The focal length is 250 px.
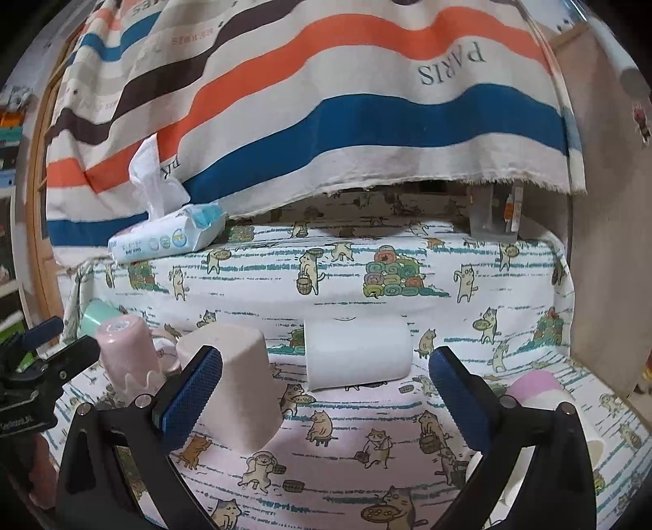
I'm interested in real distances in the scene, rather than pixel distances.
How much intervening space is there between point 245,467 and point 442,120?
44.1 cm

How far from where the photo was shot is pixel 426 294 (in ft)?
0.957

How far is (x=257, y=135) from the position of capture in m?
0.310

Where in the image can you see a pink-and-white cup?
(538, 391)

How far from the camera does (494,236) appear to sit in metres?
0.272

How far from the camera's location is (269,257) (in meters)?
0.306

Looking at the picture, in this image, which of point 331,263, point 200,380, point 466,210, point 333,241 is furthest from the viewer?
point 466,210

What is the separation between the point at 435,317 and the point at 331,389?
0.161 metres

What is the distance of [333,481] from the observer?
14.5 cm

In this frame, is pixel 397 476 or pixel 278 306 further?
pixel 278 306

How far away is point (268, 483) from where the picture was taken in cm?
14.2

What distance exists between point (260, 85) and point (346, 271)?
0.965 feet

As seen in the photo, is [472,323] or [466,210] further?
[466,210]

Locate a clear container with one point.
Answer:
(493, 216)

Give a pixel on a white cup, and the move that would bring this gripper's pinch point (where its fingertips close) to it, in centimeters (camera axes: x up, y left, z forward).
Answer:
(357, 353), offset (-4.0, -2.9, 10.6)

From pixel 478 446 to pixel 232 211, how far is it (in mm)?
430

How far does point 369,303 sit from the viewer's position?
296 millimetres

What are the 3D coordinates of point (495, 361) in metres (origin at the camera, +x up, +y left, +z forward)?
(-0.127, -0.249, 0.290)

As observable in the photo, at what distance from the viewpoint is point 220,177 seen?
35.6cm

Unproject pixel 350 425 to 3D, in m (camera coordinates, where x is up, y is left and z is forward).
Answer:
(-0.142, -0.024, 0.207)
